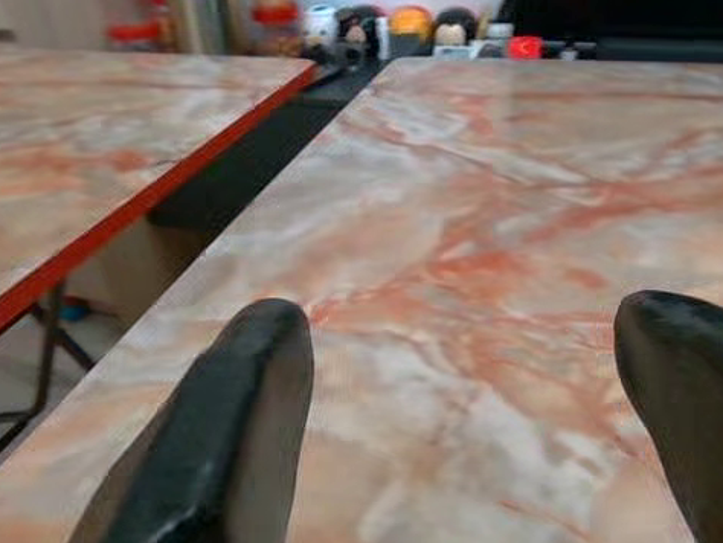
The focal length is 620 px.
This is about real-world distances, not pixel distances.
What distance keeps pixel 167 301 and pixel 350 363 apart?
13.1 centimetres

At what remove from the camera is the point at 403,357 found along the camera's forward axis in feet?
1.046

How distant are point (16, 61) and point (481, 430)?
95.4cm

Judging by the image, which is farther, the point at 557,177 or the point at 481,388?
the point at 557,177

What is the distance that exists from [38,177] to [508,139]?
1.377 feet

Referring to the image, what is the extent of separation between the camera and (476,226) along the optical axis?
43.3 centimetres

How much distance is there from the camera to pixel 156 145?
0.613 meters

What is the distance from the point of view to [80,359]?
1057mm

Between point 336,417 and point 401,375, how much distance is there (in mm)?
41

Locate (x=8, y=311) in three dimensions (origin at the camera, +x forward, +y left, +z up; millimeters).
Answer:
(412, 225, -26)

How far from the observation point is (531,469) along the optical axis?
0.252 m

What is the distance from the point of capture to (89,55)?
95.2 cm

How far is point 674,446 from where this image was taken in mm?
83

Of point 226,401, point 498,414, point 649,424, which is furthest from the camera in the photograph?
point 498,414

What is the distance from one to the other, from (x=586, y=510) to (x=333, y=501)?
99 millimetres

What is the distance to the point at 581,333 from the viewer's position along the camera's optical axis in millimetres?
324

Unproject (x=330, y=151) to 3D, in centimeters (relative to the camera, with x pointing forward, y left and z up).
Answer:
(57.3, 2.8, 11.0)

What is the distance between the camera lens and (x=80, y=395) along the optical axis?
12.43 inches

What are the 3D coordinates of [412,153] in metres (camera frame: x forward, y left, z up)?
(0.556, -0.046, 0.106)

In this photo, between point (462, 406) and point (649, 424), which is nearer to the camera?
point (649, 424)

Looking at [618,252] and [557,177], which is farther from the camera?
[557,177]

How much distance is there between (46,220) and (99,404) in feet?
0.770

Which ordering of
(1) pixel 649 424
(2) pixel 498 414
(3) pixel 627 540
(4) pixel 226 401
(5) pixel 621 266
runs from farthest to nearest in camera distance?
(5) pixel 621 266, (2) pixel 498 414, (3) pixel 627 540, (1) pixel 649 424, (4) pixel 226 401
